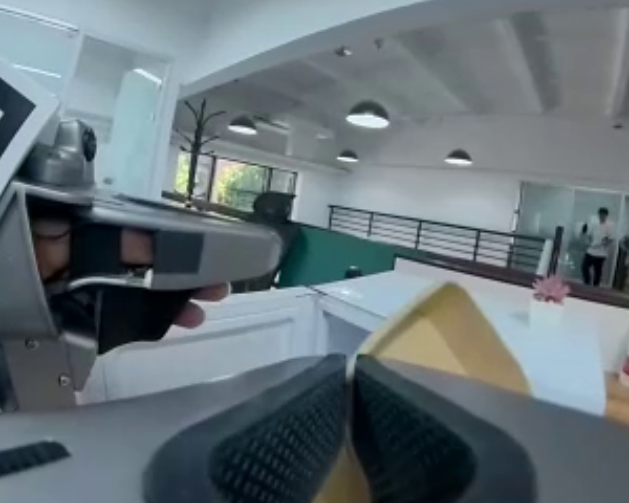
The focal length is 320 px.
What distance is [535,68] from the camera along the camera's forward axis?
3.066 meters

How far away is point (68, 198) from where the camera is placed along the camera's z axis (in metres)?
0.101

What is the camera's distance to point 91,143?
144 mm

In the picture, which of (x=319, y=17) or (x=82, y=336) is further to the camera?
(x=319, y=17)

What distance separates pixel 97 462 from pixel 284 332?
0.486 meters

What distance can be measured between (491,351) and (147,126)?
3.689m

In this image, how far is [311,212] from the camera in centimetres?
580.2

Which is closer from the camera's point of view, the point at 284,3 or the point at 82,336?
the point at 82,336

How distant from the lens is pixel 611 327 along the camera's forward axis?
697 millimetres

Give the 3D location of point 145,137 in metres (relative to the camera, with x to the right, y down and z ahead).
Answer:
(-1.821, -1.165, 3.072)

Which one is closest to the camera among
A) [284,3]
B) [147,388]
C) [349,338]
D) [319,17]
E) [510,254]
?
[147,388]

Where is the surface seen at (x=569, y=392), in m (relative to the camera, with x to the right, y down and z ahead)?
(0.247, 0.151, 0.251)

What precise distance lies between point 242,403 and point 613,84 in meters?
5.133

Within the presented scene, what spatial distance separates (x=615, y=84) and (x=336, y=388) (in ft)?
16.660

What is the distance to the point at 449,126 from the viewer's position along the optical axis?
4932mm

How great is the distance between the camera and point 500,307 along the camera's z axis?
51.1 cm

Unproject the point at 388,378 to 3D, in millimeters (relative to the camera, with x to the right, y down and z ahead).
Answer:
(22, 39, 94)

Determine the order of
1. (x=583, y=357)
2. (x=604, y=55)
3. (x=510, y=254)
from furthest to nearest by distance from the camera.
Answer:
(x=510, y=254)
(x=604, y=55)
(x=583, y=357)

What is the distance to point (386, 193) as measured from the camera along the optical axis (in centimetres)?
544.2

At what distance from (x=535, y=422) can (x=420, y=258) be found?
1.163 metres

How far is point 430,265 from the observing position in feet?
3.662

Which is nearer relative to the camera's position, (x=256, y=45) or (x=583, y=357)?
(x=583, y=357)

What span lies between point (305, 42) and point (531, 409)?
2.161 meters
